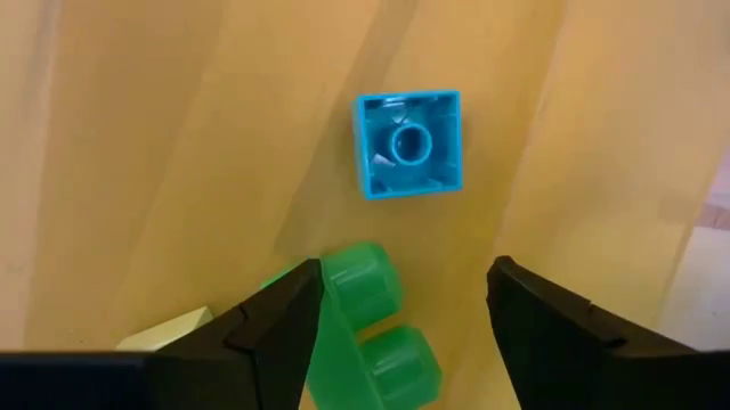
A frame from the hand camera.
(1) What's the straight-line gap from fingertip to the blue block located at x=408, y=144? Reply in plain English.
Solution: The distance separating the blue block located at x=408, y=144 from the fingertips is 4.0 centimeters.
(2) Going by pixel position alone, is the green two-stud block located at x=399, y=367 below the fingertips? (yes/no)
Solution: Yes.
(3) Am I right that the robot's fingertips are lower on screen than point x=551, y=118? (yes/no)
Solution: Yes.
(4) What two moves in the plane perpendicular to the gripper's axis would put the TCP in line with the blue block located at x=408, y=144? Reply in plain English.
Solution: The in-plane displacement from the gripper axis to the blue block located at x=408, y=144 amounts to 0.3 centimeters to the right and 3.5 centimeters up.
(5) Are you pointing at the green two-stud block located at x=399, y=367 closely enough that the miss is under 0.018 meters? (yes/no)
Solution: no
